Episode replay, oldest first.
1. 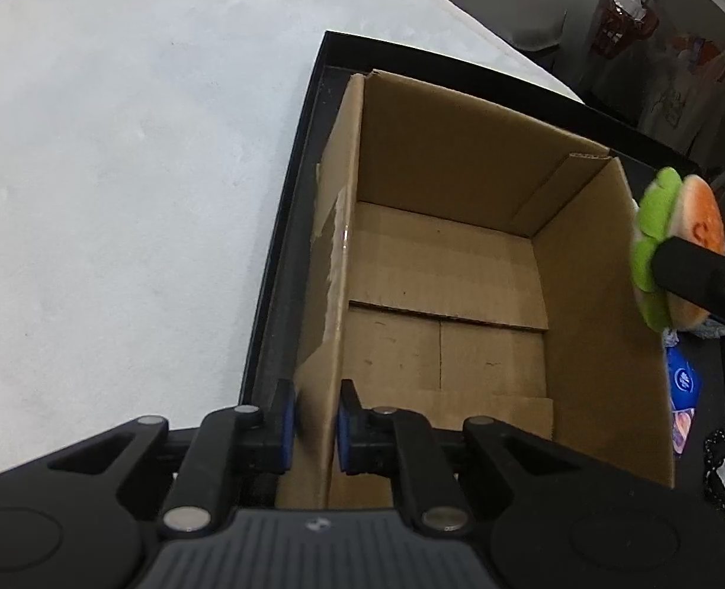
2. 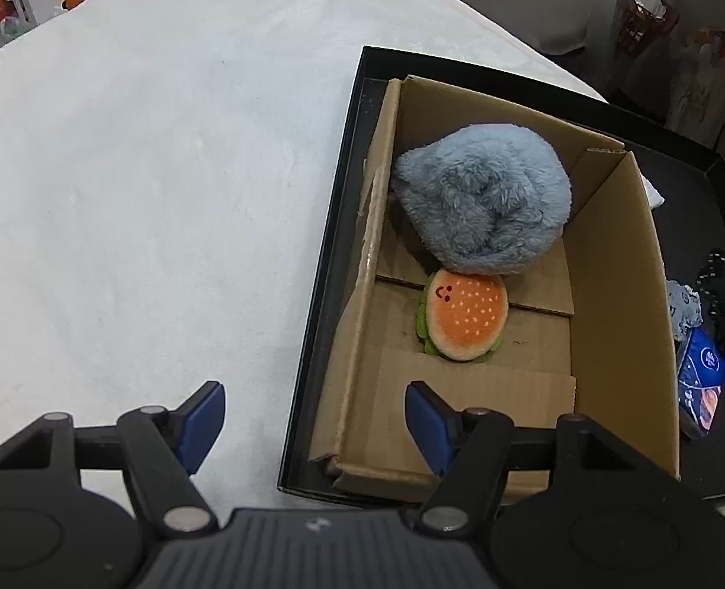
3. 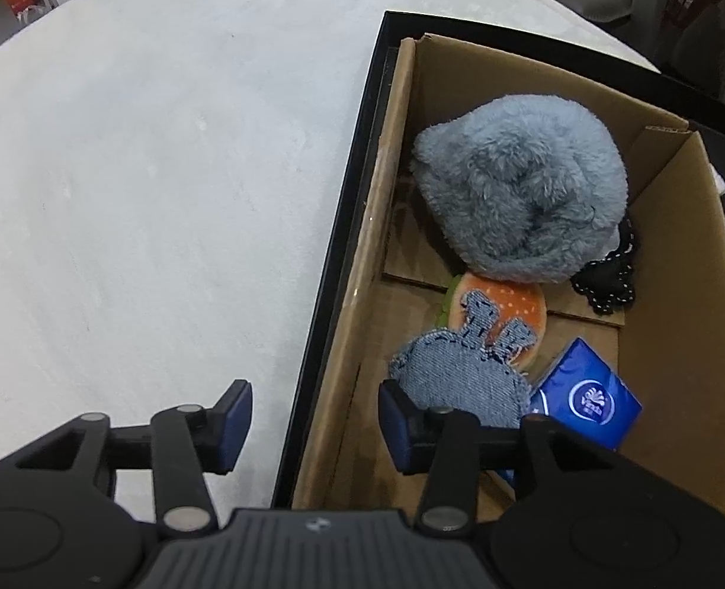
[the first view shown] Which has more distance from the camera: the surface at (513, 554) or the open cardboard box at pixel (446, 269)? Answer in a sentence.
My answer is the open cardboard box at pixel (446, 269).
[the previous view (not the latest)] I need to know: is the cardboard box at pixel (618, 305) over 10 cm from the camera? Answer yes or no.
yes
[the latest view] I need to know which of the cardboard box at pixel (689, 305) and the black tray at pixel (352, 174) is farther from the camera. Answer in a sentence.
The black tray is further away.
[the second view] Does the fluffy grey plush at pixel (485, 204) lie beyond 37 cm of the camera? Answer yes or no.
no
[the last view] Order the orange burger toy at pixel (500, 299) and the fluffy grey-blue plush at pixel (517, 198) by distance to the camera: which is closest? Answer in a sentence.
The fluffy grey-blue plush is closer.
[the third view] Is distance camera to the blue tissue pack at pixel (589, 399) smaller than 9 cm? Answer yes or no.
no
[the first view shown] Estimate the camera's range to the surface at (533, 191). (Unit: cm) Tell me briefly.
Depth: 23.1 cm.
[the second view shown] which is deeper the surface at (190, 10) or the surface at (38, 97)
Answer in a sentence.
It's the surface at (190, 10).
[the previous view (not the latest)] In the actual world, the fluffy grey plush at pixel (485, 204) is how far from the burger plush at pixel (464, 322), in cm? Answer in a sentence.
That's roughly 6.3 cm.
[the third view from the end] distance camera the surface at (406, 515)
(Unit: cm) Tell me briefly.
6.3 cm from the camera.
